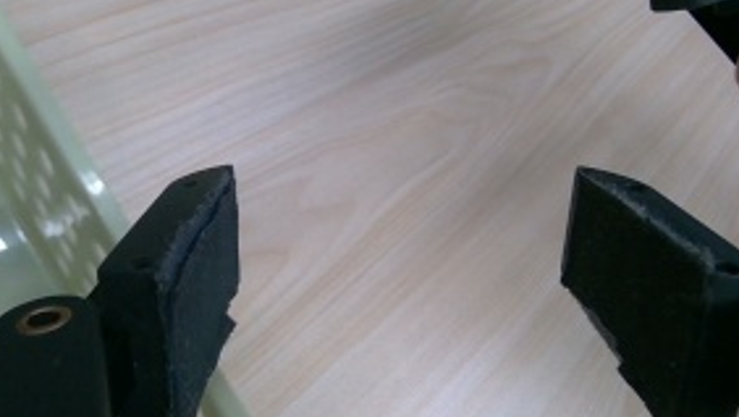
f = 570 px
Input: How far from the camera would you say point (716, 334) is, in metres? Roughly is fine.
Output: roughly 0.07 m
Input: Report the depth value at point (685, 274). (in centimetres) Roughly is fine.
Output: roughly 7 cm
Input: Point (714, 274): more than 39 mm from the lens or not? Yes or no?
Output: yes
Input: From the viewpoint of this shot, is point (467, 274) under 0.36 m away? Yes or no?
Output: yes
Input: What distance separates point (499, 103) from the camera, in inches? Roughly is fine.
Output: roughly 13 in
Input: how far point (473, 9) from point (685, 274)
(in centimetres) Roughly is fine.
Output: roughly 33 cm
